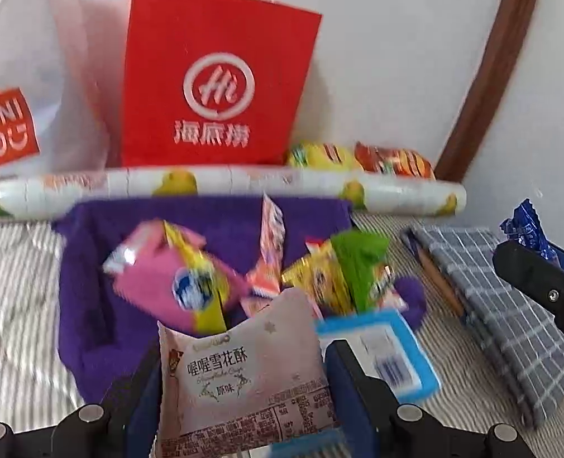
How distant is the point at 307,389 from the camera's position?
9.8cm

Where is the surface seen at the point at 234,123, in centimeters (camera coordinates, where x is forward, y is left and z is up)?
(42.1, 5.9, 13.6)

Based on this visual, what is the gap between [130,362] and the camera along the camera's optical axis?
21.2cm

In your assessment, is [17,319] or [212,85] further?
[212,85]

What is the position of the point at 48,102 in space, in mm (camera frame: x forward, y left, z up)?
(287, 243, 142)

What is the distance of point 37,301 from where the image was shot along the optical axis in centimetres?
26.0

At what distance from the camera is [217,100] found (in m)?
0.392

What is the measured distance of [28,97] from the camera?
0.270 meters

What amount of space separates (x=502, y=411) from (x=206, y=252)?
1.287 ft

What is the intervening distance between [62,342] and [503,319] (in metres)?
0.494

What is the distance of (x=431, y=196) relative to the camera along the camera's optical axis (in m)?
0.573

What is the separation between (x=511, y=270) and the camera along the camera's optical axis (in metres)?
0.133

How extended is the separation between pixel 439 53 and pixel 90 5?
616 mm

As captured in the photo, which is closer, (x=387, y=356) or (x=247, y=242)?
(x=387, y=356)

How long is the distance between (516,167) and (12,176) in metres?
0.874

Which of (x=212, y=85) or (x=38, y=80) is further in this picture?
(x=212, y=85)

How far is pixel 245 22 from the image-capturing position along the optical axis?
339 millimetres
